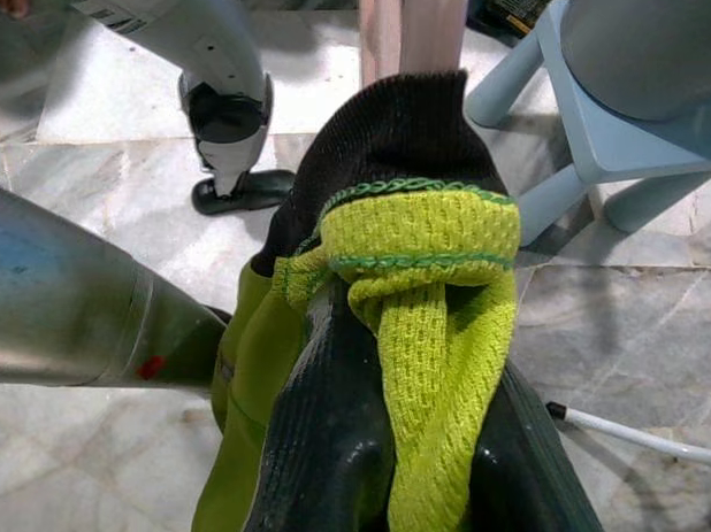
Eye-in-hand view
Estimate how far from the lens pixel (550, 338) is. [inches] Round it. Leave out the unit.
34
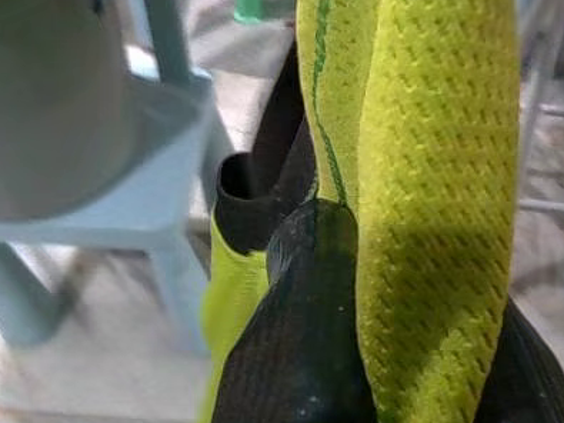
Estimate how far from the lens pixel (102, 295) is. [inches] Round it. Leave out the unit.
37
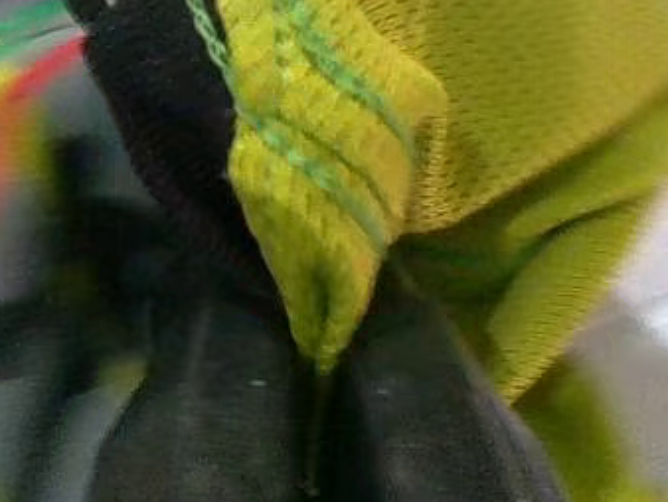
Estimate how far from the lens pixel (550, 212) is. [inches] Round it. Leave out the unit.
4
